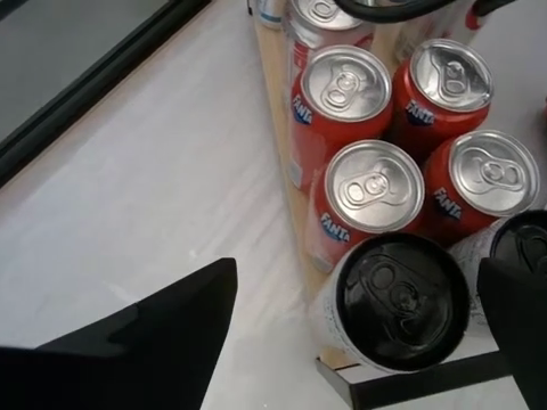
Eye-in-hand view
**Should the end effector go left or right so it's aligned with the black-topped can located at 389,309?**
Right, that's it.

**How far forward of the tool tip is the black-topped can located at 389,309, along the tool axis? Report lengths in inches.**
1.1 inches.

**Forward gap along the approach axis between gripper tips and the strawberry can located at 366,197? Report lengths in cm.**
8.9 centimeters ahead.

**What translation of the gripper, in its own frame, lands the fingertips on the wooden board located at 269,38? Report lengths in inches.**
The TCP reaches the wooden board located at 269,38 after a tool-frame translation of 2.4 inches to the left, 3.6 inches up and 12.2 inches forward.

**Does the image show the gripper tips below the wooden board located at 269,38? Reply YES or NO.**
YES.

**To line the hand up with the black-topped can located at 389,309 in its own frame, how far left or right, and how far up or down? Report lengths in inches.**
It's 0.7 inches to the right and 1.2 inches down in the gripper's frame.

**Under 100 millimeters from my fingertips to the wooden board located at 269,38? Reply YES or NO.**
NO.

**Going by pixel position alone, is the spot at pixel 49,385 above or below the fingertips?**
In the picture, the spot at pixel 49,385 is below the fingertips.

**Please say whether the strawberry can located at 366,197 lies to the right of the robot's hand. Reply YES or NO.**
YES.

